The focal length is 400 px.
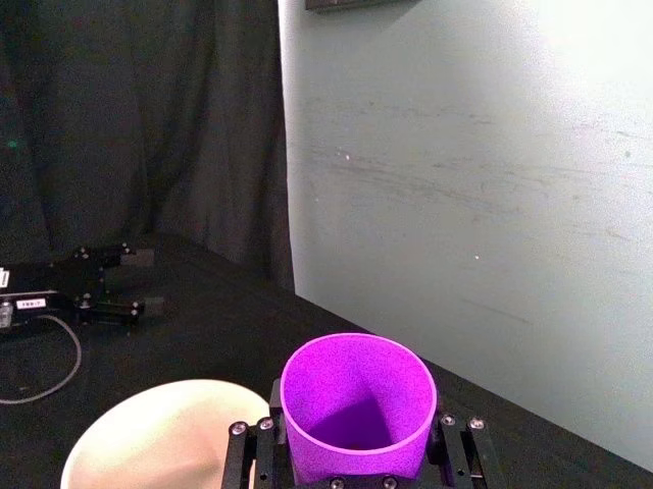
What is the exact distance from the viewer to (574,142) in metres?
0.58

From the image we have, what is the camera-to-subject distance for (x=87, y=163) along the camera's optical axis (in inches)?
30.61

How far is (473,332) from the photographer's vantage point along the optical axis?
2.484 feet

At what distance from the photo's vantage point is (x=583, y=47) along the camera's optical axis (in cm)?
55.1

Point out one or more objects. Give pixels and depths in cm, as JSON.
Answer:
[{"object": "cup", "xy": [352, 391], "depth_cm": 16.2}]

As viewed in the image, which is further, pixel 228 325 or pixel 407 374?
pixel 228 325

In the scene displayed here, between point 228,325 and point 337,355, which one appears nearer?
point 337,355

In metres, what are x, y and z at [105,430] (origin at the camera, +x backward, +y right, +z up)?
(-0.277, -0.153, -0.129)

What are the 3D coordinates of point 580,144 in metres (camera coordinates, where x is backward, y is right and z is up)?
(-0.577, 0.369, 0.147)

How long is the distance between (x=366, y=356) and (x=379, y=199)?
27.77 inches

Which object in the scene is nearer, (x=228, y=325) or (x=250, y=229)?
(x=228, y=325)

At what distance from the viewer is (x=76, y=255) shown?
0.41 meters

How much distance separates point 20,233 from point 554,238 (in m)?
0.94

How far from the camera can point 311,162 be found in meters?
0.95

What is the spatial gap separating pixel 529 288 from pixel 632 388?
0.20 metres

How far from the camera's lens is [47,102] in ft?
2.34

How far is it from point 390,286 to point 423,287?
0.270ft

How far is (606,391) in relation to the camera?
624 millimetres
